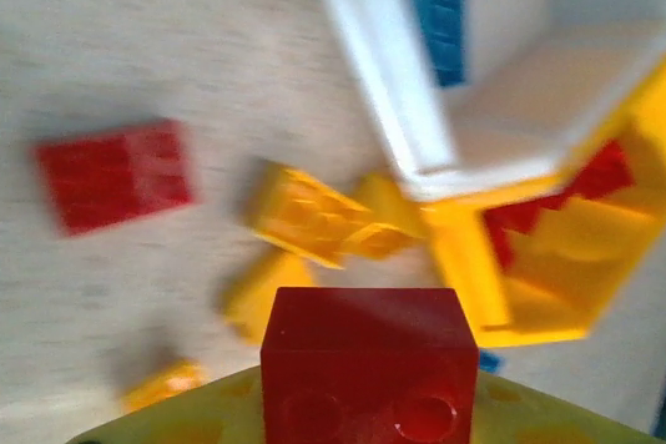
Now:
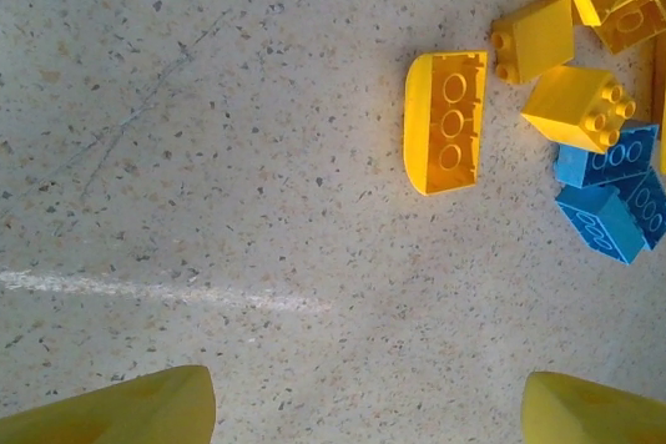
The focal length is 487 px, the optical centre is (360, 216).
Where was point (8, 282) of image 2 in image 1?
out of view
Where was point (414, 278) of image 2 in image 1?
out of view
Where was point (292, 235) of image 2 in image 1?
out of view
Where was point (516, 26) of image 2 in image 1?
[238, 309]
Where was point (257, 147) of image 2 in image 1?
out of view
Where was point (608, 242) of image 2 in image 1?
hidden
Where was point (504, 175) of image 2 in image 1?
hidden
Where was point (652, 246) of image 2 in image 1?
hidden
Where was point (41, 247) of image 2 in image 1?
out of view
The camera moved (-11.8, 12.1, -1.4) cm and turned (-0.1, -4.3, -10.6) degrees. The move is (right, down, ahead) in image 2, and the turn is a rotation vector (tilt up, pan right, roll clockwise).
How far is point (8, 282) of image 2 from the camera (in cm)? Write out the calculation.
Same point in image 1: out of view, so can't triangulate
Depth by eye ≈ 17.6 cm
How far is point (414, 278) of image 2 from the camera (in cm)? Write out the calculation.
Same point in image 1: out of view, so can't triangulate
Depth by eye ≈ 27.4 cm
